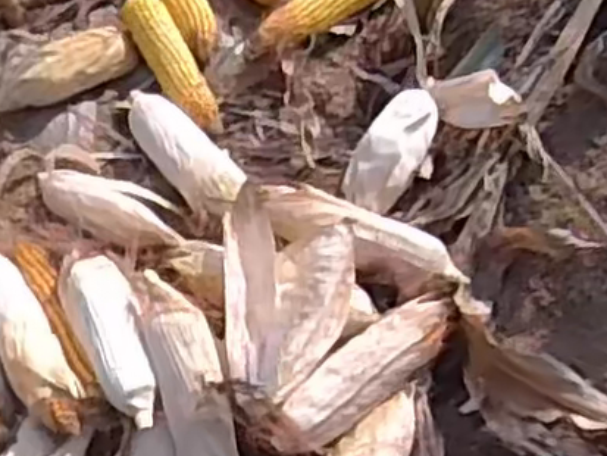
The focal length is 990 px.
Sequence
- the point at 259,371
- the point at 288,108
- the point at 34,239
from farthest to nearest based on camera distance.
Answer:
the point at 288,108
the point at 34,239
the point at 259,371

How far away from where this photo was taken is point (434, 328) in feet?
3.315

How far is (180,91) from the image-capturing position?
47.75 inches

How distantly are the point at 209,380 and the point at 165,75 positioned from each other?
446 millimetres

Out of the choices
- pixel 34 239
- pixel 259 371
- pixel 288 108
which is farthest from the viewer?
pixel 288 108

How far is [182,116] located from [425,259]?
33.1 centimetres

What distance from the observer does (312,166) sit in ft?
3.772

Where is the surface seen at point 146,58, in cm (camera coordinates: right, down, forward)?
(-19.8, -21.3, 124.2)

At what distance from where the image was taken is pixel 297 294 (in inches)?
39.73

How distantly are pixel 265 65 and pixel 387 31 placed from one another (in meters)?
0.191

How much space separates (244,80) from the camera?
1.277 metres

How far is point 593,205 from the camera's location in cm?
106.5

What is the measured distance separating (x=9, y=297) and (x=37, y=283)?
0.036 m

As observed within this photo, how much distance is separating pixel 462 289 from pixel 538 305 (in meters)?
0.081

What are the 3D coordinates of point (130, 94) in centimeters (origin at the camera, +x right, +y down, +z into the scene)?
(-21.5, -16.5, 122.3)

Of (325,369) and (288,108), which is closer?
(325,369)

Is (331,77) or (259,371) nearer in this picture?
(259,371)

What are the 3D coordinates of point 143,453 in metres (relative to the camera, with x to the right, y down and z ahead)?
(-0.151, 0.213, 0.932)

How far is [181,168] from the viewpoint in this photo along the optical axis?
1108mm

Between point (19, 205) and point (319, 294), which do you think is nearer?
point (319, 294)

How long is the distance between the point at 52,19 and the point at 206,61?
240 millimetres

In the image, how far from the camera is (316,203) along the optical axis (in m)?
1.083

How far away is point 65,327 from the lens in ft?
3.281
